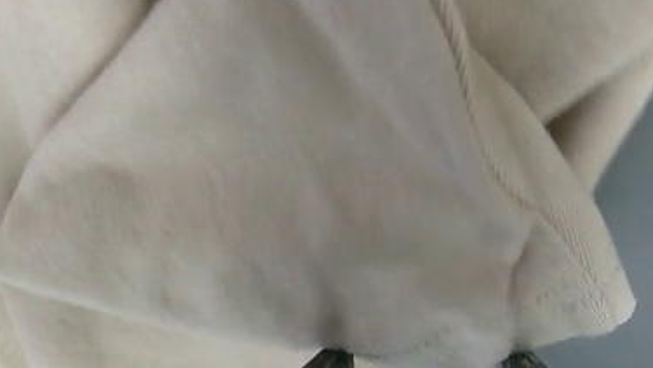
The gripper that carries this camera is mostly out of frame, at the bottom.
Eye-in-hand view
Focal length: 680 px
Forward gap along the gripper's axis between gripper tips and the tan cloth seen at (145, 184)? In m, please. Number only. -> 0.012
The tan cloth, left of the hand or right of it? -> left
